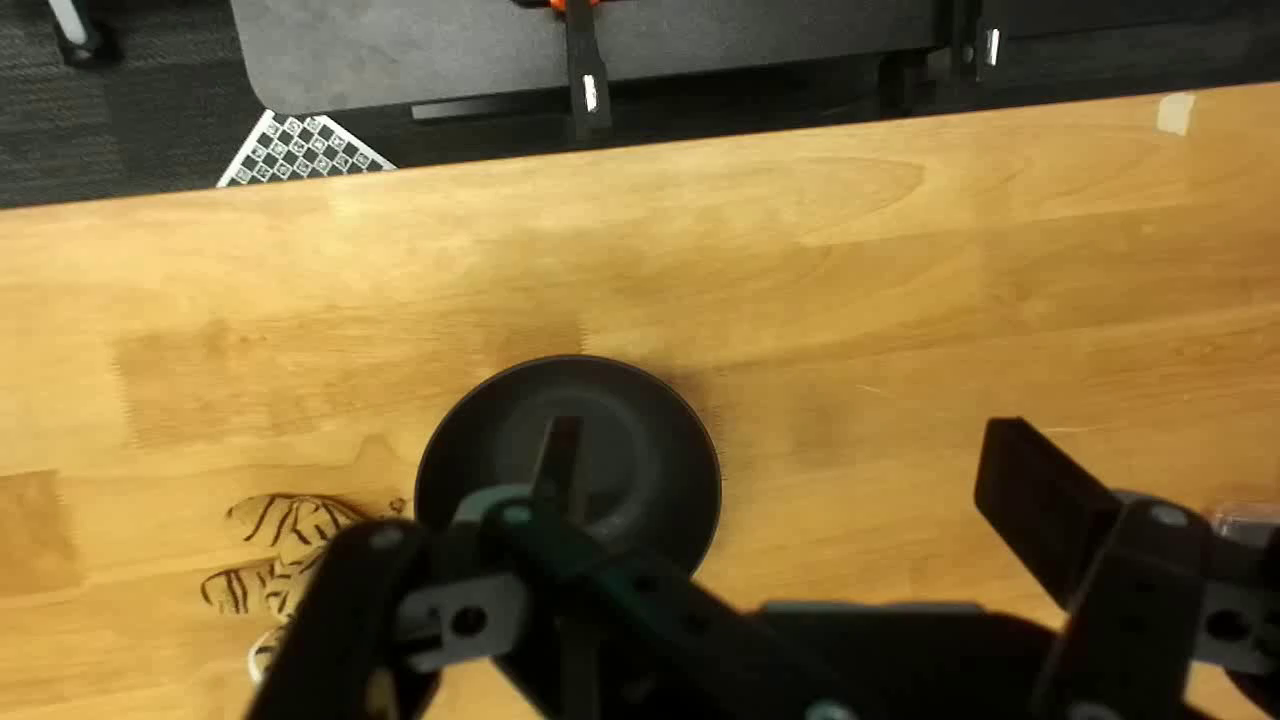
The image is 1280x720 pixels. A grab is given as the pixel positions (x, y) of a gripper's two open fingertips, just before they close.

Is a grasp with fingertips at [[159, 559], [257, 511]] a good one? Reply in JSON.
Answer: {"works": false, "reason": "misses"}

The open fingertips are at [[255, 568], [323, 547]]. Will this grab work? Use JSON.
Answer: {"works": false, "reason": "finger_hits_object"}

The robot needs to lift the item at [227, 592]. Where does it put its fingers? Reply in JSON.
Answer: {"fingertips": [[238, 522], [245, 630]]}

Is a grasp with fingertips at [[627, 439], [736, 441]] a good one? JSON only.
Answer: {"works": true}

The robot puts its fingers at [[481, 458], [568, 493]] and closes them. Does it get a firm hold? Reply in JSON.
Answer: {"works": false, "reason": "too_narrow"}

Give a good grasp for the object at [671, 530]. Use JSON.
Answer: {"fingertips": [[549, 317], [578, 414]]}

